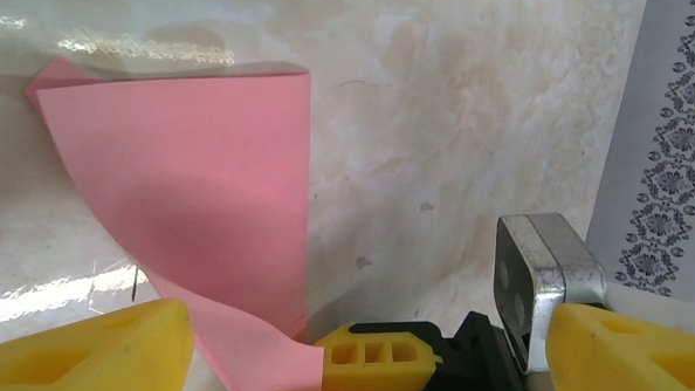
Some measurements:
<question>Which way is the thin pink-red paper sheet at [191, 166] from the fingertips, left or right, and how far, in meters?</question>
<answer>0.053 to the left</answer>
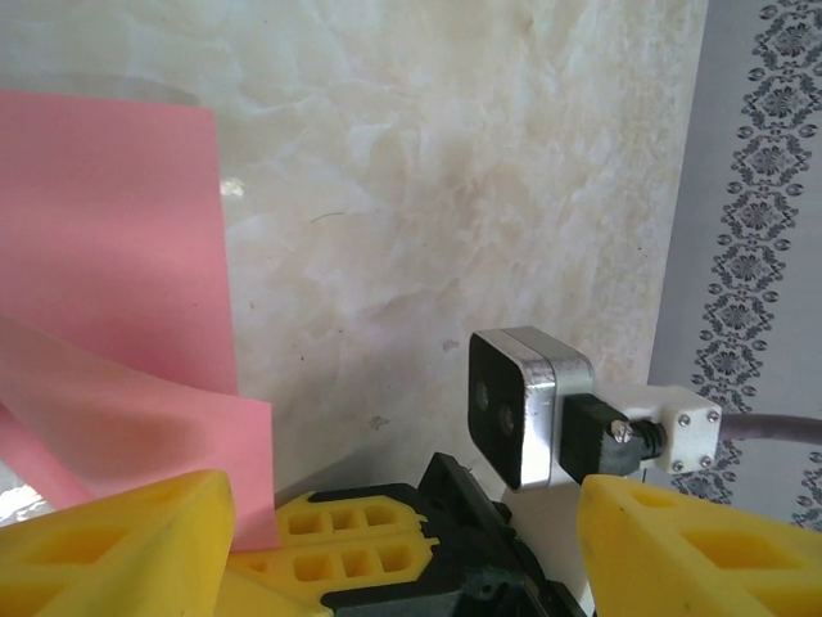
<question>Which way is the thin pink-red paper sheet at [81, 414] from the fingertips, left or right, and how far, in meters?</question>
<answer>0.074 to the left</answer>
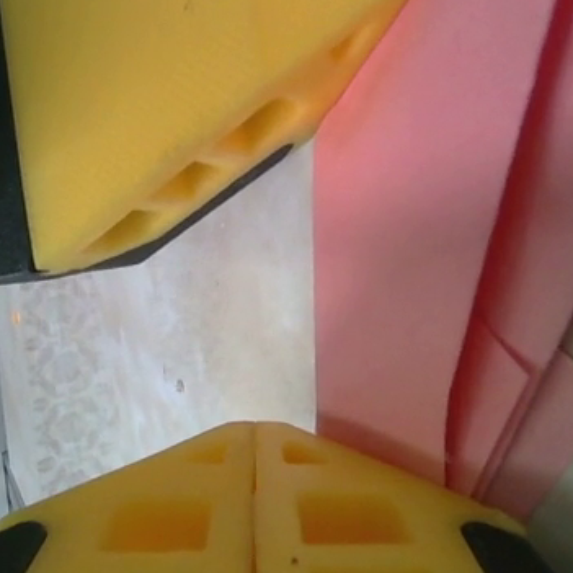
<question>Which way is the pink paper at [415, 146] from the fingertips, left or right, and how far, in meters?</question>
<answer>0.017 to the right</answer>
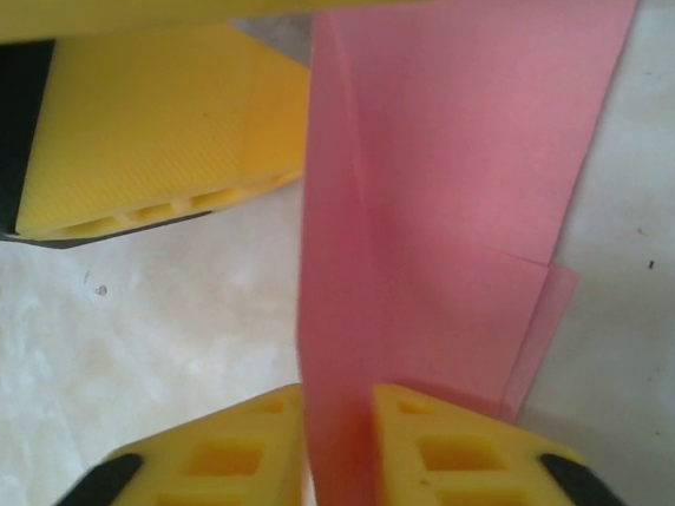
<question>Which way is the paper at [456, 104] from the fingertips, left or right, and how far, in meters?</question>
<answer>0.024 to the right</answer>
